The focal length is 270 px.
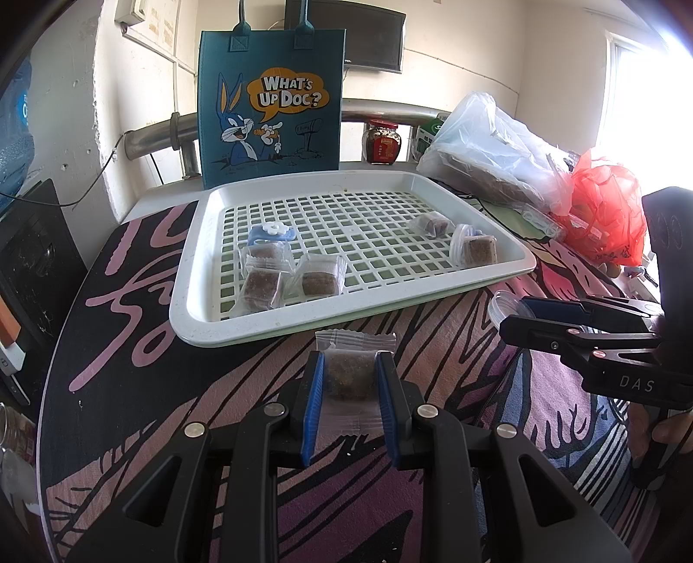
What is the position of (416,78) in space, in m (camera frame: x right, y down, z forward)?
(0.463, -1.439, 1.334)

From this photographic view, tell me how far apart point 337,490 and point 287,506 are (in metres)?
0.026

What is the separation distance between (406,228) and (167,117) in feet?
2.852

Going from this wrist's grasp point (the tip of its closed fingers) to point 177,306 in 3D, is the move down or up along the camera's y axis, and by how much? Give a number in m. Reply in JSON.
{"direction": "up", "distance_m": 0.025}

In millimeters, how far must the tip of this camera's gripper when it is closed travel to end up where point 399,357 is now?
53

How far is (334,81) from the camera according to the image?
0.357 meters

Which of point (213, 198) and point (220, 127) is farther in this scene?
point (220, 127)

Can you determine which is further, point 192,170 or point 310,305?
point 192,170

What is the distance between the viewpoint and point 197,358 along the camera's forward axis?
0.154 meters

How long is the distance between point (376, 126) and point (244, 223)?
0.403 metres

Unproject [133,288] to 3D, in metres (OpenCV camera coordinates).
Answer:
(-0.206, -0.002, 0.195)

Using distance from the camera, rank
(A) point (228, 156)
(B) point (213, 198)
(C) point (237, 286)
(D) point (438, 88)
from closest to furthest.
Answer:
(C) point (237, 286) < (B) point (213, 198) < (A) point (228, 156) < (D) point (438, 88)

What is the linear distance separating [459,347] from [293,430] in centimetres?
14.3

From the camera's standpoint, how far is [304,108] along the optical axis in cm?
38.2

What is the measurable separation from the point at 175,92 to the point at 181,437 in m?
1.107

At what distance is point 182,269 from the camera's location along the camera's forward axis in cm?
16.8

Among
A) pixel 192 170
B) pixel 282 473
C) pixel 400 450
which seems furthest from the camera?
pixel 192 170

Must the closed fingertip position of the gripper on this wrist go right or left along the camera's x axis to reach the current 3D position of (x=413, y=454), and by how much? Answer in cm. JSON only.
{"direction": "right", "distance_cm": 1.9}

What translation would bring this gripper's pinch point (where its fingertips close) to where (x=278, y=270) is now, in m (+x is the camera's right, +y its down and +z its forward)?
(-0.047, -0.049, 0.047)

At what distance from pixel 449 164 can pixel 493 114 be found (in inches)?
5.24

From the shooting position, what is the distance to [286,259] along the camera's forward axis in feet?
0.640

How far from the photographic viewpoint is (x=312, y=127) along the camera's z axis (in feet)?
1.340

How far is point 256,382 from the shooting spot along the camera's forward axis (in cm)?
14.8

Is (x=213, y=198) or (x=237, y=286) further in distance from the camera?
(x=213, y=198)

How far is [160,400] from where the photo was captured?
12.6cm

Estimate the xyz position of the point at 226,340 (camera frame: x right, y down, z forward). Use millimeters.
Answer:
(-64, 26, 128)

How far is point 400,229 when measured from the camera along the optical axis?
0.913 feet
